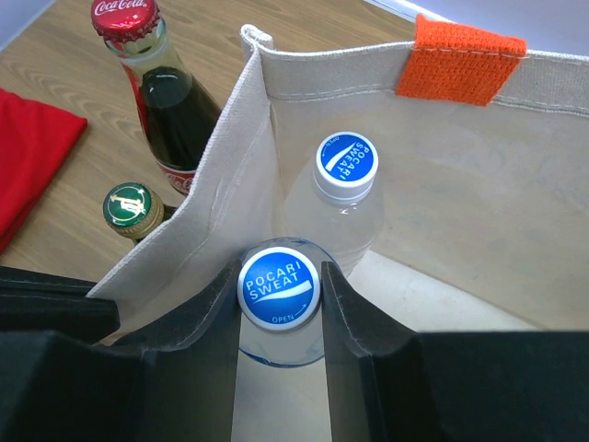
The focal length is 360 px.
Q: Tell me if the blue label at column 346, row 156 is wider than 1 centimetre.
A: yes
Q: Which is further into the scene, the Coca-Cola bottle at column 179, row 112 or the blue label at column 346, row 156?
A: the Coca-Cola bottle
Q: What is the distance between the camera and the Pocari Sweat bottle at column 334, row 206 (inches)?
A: approximately 7.2 inches
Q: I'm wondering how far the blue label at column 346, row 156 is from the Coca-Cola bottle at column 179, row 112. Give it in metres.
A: approximately 0.098 metres
